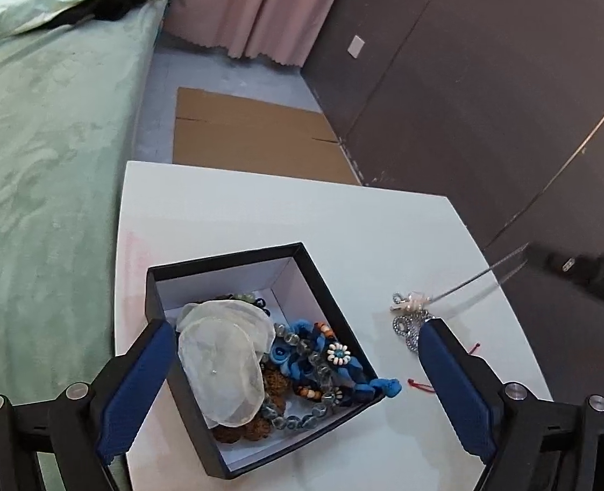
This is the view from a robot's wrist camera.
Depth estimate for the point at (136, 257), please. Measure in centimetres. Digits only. 22.5
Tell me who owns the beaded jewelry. The photo doesn't show who owns the beaded jewelry, so I can't tell.
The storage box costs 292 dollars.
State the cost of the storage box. The storage box costs 292 dollars.
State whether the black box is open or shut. Open
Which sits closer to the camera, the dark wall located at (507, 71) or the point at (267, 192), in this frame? point at (267, 192)
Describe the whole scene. A black box holding beaded jewelry and a translucent whitish item sits on a white table, with a silvery chain and a red cord lying nearby. Dark gripper fingers with blue pads reach in from the bottom of the view. A green-covered surface is on the left, a dark wall is on the right, and flat cardboard and a pink curtain are in the background.
